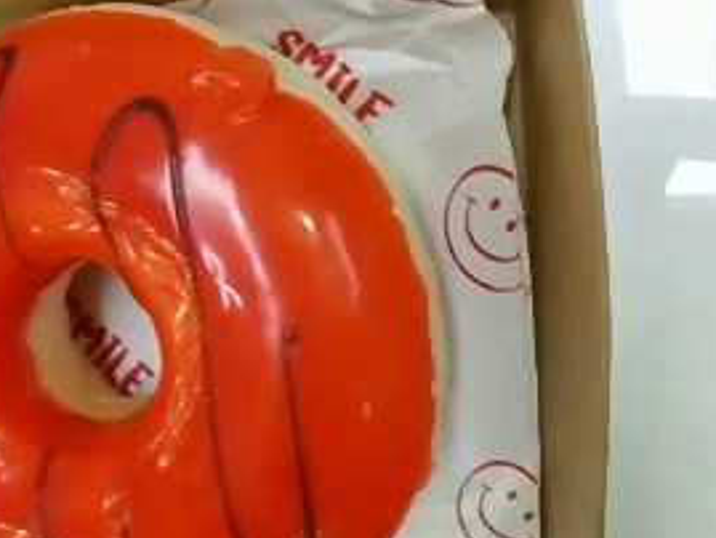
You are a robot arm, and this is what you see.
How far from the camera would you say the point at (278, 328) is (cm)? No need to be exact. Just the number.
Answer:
11
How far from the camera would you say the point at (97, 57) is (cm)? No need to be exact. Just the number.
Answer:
12
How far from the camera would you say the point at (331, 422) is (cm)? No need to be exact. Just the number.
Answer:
11
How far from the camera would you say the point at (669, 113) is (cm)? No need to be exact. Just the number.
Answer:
13
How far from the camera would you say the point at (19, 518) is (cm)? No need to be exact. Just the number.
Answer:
12
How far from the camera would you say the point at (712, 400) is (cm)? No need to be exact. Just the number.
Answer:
13
